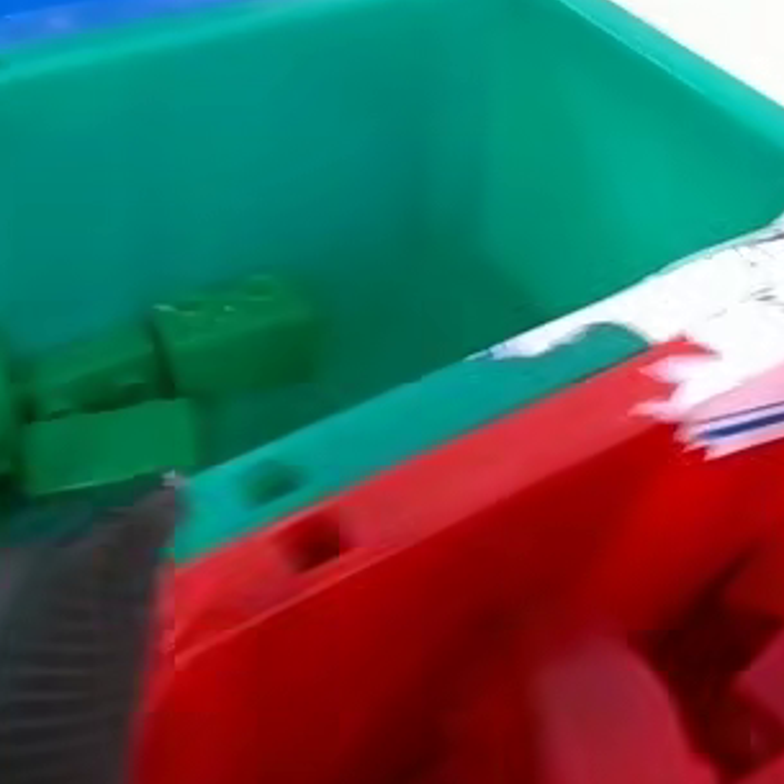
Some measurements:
[request] Not the length, the width: how wide is the green block @ 242,335?
[reply] 2.3cm
[request] Checking: how far is the green block @ 242,335 from my camera right now?
[reply] 22.2cm
[request] From the image, estimate how long the green block @ 242,335 really is.
[reply] 3.3cm
